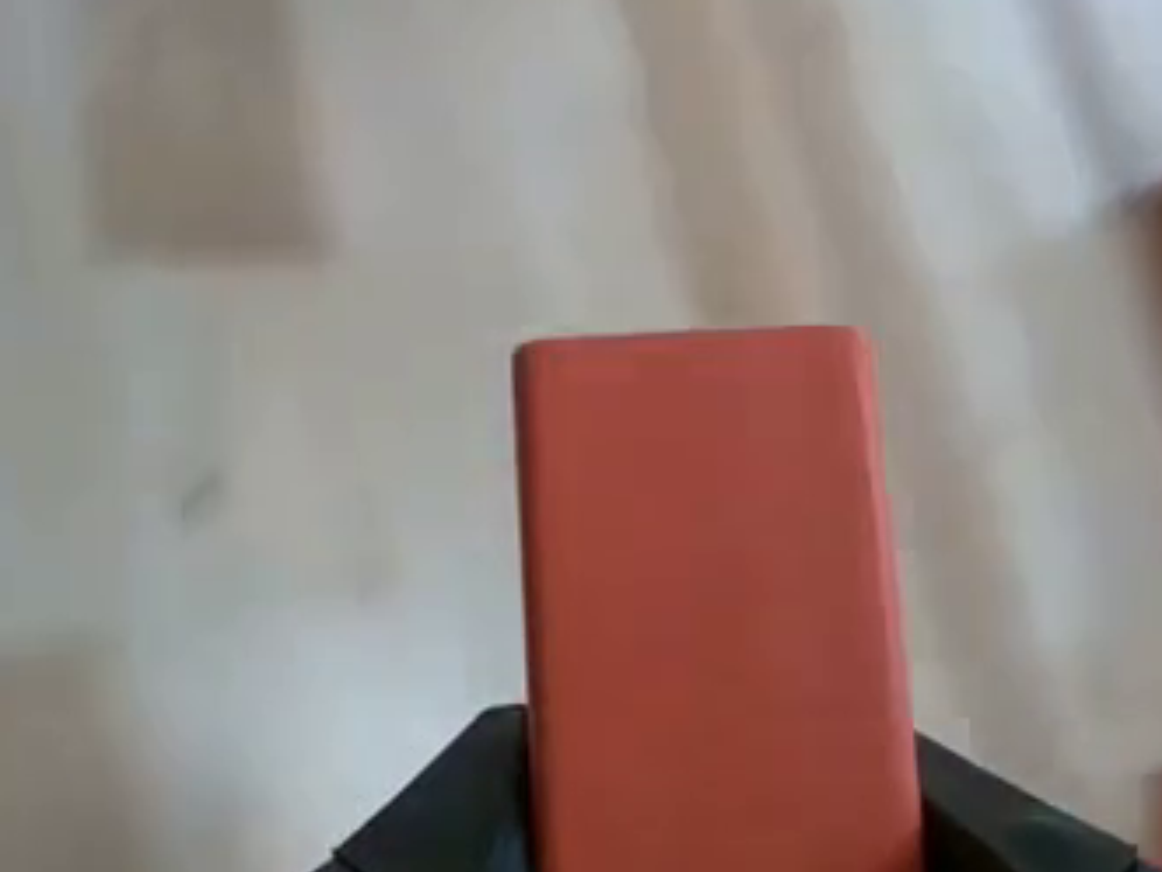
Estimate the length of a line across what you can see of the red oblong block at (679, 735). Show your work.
True span ≈ 2.8 cm
Endpoints: (533, 744), (907, 722)
Span in the image = √((907 - 533)² + (744 - 722)²) = 375 px
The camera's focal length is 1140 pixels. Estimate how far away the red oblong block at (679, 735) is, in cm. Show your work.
Distance = focal length · true span / span in the image = 1140 · 2.8 / 375 = 8.5 cm
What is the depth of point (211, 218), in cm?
22.9
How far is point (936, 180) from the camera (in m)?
0.338
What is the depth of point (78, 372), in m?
0.207
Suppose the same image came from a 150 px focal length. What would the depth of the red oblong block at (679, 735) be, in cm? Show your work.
Distance = focal length · true span / span in the image = 150 · 2.8 / 375 = 1.1 cm
